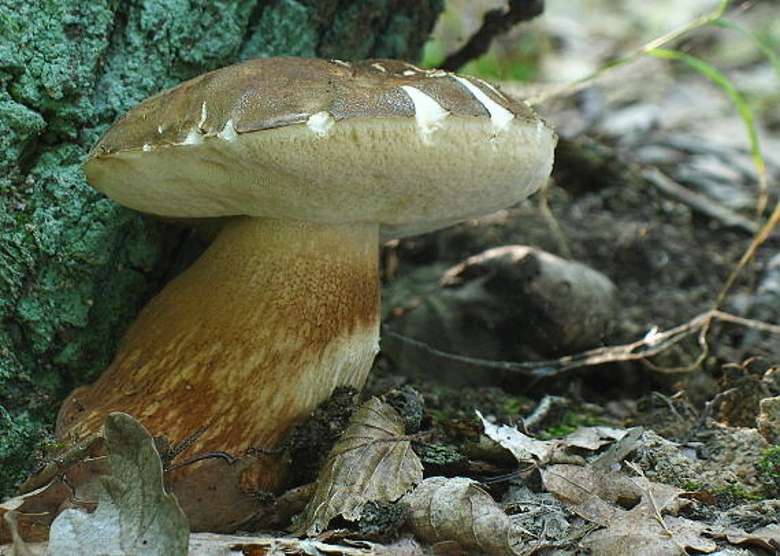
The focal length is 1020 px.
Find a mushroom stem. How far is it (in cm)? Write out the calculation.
Position in the image: (247, 338)
Opposite edges: (60, 437), (375, 259)
Apparent size = √((375 − 60)² + (437 − 259)²) = 362 px
True size ≈ 9.3 cm
Depth = focal length × true size ÷ apparent size = 1020 × 9.3 ÷ 362 = 26.2 cm
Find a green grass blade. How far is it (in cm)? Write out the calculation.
Position in the image: (728, 91)
Opposite edges: (663, 48), (765, 171)
Apparent size = √((765 − 663)² + (171 − 48)²) = 160 px
True size ≈ 5.8 cm
Depth = focal length × true size ÷ apparent size = 1020 × 5.8 ÷ 160 = 37.0 cm
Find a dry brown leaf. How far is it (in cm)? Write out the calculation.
Position in the image: (363, 469)
Opposite edges: (308, 533), (401, 422)
Apparent size = √((401 − 308)² + (533 − 422)²) = 145 px
True size ≈ 3.5 cm
Depth = focal length × true size ÷ apparent size = 1020 × 3.5 ÷ 145 = 24.6 cm
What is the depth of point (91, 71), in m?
0.265
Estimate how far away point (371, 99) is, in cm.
22.2
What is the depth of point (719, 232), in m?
0.472
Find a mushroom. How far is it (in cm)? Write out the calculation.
Position in the image: (292, 230)
Opposite edges: (82, 436), (448, 74)
Apparent size = √((448 − 82)² + (436 − 74)²) = 515 px
True size ≈ 12.6 cm
Depth = focal length × true size ÷ apparent size = 1020 × 12.6 ÷ 515 = 25.0 cm
